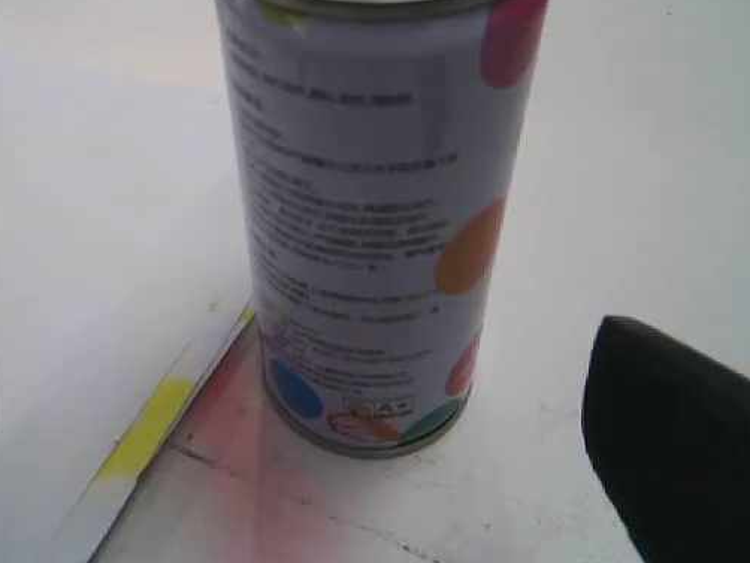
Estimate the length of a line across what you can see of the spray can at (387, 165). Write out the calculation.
True size: about 5.4 cm
Edge pixels: (238, 165), (513, 165)
Apparent size = 513 - 238 = 275 px
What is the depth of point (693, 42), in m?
0.337
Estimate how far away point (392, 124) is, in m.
0.120
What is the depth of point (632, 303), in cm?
23.0
